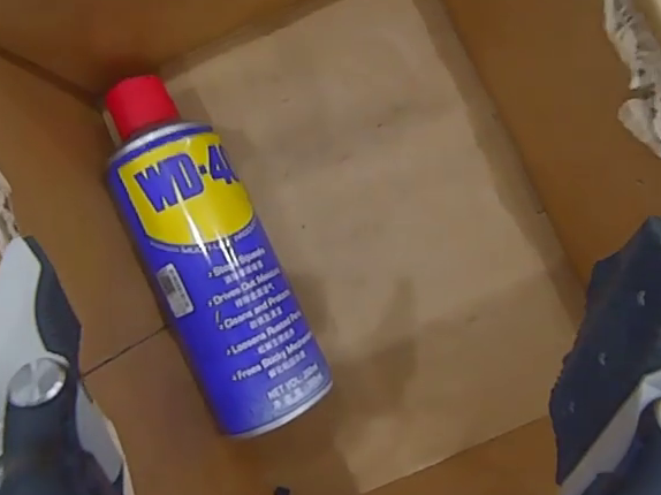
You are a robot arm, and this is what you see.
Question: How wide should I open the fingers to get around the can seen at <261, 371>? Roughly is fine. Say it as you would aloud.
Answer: Two inches.

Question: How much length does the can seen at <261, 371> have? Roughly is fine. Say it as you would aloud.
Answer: Eight inches.

